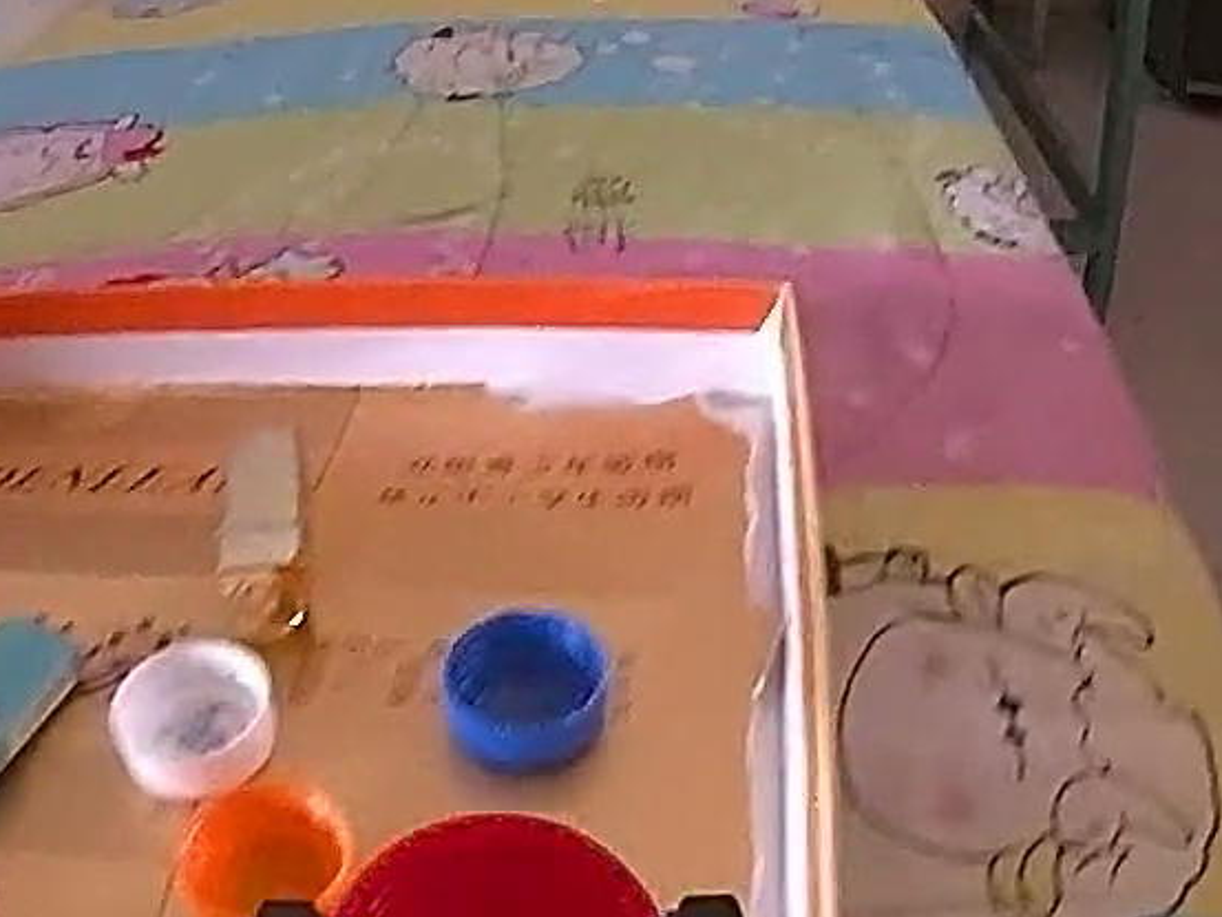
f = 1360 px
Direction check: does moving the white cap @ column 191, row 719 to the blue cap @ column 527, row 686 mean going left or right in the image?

right

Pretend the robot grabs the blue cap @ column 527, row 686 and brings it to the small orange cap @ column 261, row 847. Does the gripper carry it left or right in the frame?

left

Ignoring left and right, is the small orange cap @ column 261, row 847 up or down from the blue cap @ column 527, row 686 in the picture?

down

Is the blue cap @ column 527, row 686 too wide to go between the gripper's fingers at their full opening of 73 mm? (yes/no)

no

